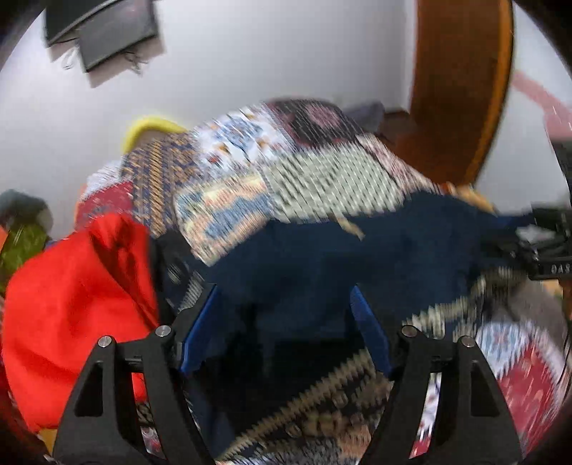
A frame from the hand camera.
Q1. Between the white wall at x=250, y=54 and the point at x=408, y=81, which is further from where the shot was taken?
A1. The point at x=408, y=81

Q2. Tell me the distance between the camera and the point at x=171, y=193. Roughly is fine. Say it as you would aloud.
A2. Three hundred seventy-five millimetres

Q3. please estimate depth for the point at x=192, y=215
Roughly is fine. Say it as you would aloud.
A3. Three hundred fifty-two millimetres

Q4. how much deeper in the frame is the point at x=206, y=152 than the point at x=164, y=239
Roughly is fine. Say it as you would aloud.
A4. One hundred twenty-one millimetres

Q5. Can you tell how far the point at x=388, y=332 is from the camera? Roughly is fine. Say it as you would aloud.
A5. Seventy-two millimetres

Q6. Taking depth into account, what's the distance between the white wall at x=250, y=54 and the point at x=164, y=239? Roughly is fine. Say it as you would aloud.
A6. One thousand one hundred thirty-eight millimetres

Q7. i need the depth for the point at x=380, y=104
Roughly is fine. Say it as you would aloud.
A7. One thousand two hundred twenty millimetres

